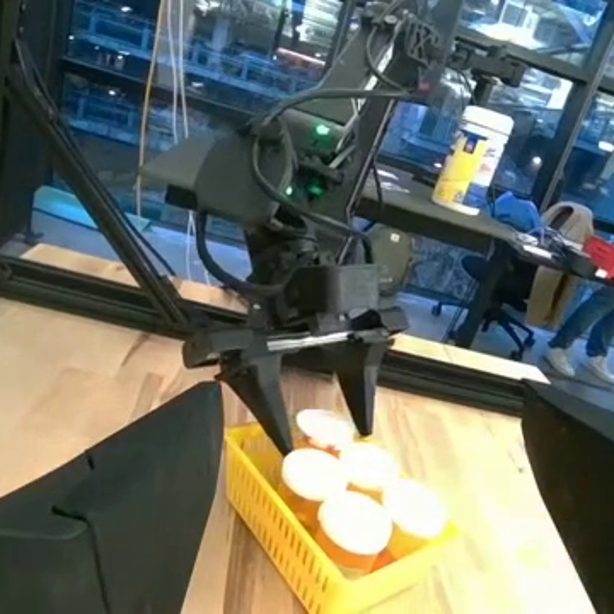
Please work out how wide the white cap near (355, 521) is. Measure in centimeters. Format: JSON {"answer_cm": 4.2}
